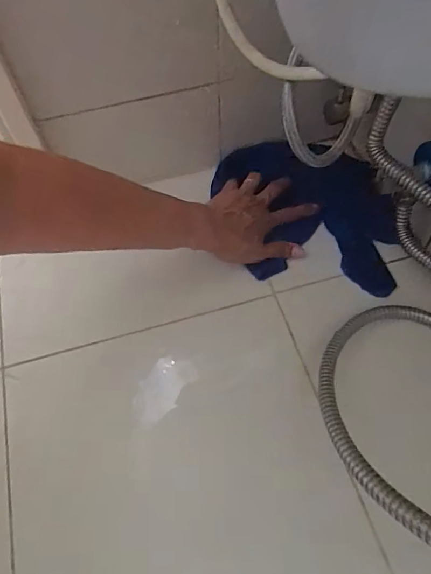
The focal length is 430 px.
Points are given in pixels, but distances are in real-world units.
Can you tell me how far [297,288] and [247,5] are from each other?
11.77 inches

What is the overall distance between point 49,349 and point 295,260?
285mm

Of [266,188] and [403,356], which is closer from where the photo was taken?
[403,356]

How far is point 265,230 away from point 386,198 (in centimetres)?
15.4

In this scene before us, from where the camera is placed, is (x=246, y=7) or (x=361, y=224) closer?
(x=246, y=7)

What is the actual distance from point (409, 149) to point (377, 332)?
183 mm

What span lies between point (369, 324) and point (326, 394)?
4.98 inches

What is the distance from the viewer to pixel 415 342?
1.452 ft

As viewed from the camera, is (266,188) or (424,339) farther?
(266,188)

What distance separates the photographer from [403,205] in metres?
0.438

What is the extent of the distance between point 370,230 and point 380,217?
20 millimetres

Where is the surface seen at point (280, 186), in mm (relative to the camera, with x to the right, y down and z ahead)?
(77, -121, 513)

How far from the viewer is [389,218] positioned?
503 millimetres

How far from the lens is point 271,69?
0.351m

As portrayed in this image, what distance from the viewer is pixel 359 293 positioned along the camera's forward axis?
1.562 feet

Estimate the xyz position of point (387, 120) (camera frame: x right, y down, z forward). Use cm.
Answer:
(15.3, -14.9, 38.3)

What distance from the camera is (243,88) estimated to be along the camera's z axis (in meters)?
0.480

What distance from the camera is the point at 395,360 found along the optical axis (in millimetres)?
441

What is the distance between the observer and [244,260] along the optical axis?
0.479m

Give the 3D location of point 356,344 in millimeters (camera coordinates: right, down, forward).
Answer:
(146, 59, 442)

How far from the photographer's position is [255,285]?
47.9cm
